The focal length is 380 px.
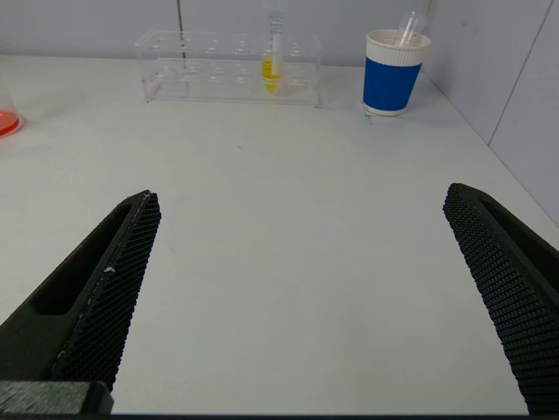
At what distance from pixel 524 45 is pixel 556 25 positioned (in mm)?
44

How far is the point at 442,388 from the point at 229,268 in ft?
0.524

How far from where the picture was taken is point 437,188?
14.96 inches

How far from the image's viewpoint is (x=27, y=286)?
263 millimetres

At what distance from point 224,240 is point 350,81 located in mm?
402

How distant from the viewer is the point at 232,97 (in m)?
0.525

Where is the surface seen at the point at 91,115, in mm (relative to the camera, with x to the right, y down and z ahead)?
(-237, -118, 473)

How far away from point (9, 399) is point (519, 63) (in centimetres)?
48.5

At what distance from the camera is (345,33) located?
2.114 feet

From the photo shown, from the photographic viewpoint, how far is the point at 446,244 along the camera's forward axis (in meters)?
0.317

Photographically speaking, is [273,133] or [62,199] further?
[273,133]

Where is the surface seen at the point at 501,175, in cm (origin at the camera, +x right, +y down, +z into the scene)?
(23.6, -3.7, 40.5)

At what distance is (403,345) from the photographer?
241 mm

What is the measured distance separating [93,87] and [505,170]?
547 millimetres

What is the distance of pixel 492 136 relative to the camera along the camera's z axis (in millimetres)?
448

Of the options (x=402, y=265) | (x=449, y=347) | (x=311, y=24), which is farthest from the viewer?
(x=311, y=24)

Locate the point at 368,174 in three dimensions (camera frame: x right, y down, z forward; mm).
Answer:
(92, -37, 396)

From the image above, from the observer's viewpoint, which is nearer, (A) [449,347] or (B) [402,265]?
(A) [449,347]

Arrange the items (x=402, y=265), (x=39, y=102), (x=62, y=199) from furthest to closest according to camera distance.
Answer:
(x=39, y=102) → (x=62, y=199) → (x=402, y=265)

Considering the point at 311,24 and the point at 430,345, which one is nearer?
the point at 430,345

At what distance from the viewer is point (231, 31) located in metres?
0.638

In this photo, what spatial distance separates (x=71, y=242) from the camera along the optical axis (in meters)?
0.299

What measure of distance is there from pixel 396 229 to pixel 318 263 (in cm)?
8.3
